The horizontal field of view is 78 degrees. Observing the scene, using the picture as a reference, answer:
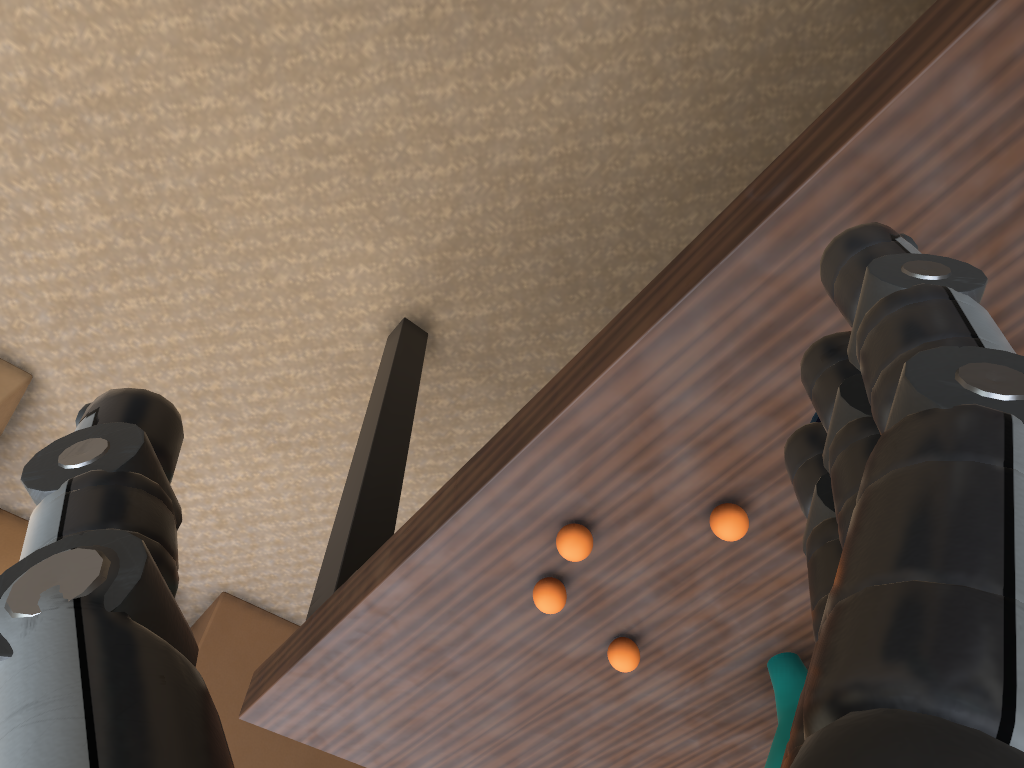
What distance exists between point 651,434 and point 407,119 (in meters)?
0.84

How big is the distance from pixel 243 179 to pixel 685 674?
1.04 m

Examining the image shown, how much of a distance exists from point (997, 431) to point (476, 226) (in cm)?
115.7

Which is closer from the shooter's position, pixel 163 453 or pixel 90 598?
pixel 90 598

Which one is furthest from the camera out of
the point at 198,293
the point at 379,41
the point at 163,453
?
the point at 198,293

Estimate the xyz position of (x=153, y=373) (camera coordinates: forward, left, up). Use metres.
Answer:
(1.313, 0.743, 0.022)

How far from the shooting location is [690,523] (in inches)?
19.28

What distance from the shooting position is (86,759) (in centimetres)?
6.3

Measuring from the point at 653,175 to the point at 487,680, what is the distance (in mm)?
896

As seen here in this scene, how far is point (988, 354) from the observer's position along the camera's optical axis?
0.247 feet

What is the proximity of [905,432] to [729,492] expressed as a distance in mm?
431

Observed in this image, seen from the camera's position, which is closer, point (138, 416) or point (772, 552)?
point (138, 416)

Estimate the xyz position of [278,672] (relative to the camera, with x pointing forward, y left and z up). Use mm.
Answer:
(585, 215, -266)

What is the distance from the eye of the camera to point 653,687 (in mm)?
599

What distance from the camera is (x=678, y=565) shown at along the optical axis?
51.4 cm

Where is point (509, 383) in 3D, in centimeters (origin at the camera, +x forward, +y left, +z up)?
(135.6, 0.5, 0.1)

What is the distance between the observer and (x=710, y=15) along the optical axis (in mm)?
1010

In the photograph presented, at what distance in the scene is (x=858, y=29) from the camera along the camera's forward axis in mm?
1028

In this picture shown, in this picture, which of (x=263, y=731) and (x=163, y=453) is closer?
(x=163, y=453)

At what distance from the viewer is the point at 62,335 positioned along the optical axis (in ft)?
4.14

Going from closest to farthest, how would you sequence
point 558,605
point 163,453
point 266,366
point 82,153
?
point 163,453 < point 558,605 < point 82,153 < point 266,366

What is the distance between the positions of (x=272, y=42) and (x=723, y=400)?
3.142ft

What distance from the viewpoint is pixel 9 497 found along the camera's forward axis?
1.47m
